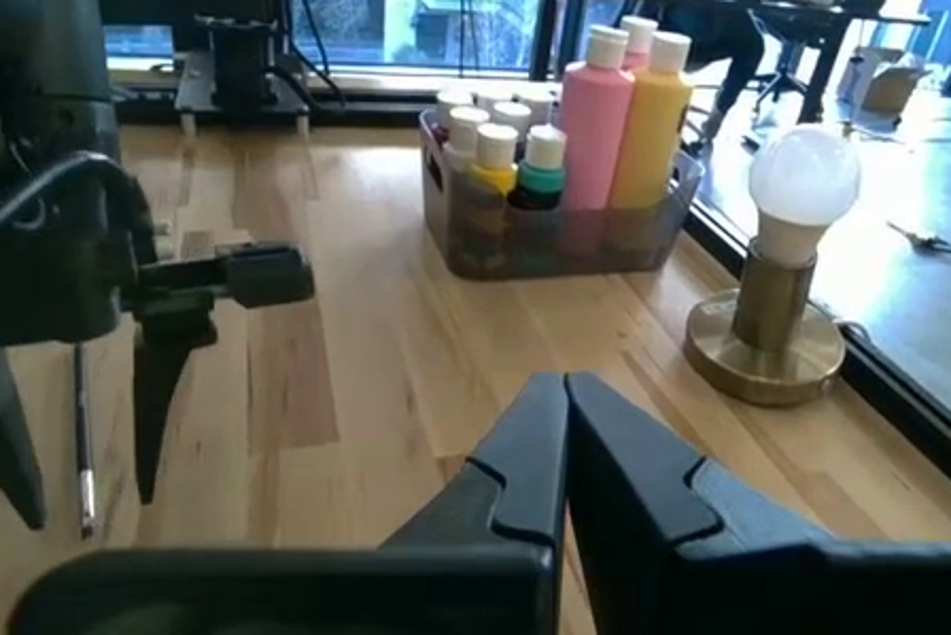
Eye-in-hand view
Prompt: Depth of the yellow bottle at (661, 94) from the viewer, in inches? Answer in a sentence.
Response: The camera sees the yellow bottle at (661, 94) at a depth of 19.0 inches.

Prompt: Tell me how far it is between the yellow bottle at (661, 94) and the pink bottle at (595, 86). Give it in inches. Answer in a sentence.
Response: A string stretched from the yellow bottle at (661, 94) to the pink bottle at (595, 86) would measure 1.9 inches.

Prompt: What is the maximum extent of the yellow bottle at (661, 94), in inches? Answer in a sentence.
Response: The true length of the yellow bottle at (661, 94), not its pixel size, is 4.9 inches.

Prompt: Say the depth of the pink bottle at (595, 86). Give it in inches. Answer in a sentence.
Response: Measured from the camera, the pink bottle at (595, 86) is 18.5 inches away.

